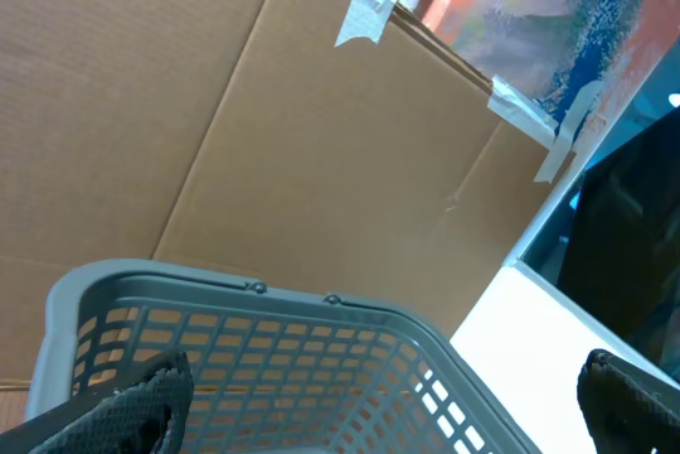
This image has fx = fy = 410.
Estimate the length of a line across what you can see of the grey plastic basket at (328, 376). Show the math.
Actual size ≈ 43.7 cm
Edge pixels: (46, 333), (510, 418)
Size in pixels = √((510 - 46)² + (418 - 333)²) = 472 px
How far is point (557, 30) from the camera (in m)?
0.583
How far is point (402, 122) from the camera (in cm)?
53.1
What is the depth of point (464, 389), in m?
0.494
